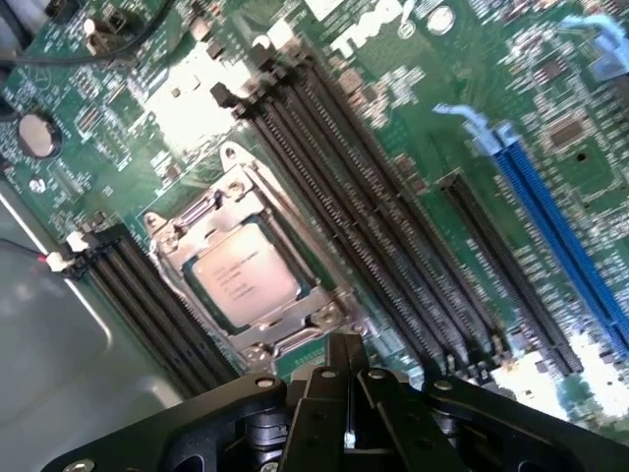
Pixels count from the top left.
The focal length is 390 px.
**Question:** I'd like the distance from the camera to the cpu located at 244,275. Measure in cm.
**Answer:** 17.5cm, roughly.

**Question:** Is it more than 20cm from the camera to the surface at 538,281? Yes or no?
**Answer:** No

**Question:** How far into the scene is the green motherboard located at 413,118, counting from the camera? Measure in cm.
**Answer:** The depth is 14.3cm.

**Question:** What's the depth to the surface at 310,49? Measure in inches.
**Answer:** Somewhere near 5.7in.

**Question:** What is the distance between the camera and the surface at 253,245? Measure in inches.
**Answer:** About 6.7in.

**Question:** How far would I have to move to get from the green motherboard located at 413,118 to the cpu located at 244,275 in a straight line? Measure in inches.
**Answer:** About 3.8in apart.

